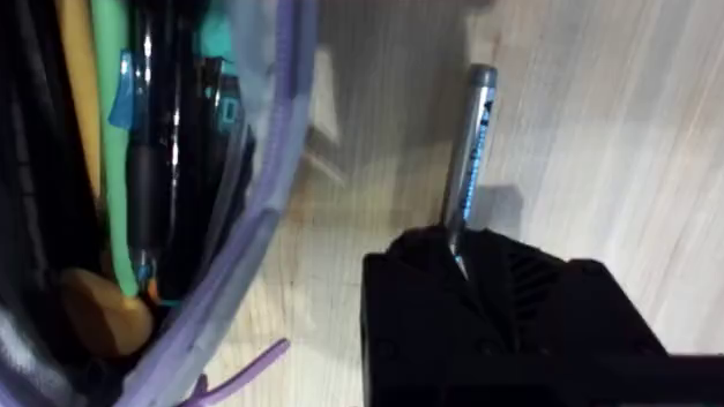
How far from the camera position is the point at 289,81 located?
88 mm

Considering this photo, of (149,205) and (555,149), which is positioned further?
(555,149)

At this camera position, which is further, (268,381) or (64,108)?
(268,381)

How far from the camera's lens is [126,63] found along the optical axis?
4.79 inches

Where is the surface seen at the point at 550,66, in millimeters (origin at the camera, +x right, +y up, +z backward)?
(83, 61, -187)

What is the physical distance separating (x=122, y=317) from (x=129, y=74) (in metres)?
0.089

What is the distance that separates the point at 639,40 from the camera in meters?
0.189

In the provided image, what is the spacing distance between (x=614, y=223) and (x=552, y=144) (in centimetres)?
6.0

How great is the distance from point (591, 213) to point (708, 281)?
0.095 metres

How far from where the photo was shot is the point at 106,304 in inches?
6.02

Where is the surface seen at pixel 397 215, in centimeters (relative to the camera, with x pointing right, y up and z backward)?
(1.7, -0.6, -20.1)

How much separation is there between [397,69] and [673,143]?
14.5 cm

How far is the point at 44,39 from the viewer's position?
120 mm

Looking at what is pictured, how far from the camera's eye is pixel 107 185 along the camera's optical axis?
13.4cm

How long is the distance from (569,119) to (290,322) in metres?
0.167

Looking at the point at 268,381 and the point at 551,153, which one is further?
the point at 268,381

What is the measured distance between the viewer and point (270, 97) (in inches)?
3.57

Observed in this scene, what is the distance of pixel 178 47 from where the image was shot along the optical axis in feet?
0.418

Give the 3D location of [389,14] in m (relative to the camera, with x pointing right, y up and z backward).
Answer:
(0.011, 0.076, -0.170)

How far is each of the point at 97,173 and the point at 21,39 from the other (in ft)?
0.137

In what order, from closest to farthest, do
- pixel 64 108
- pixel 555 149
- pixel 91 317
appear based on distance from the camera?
pixel 64 108
pixel 91 317
pixel 555 149

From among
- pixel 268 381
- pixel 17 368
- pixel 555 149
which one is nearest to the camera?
pixel 17 368

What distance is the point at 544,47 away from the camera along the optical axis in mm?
184
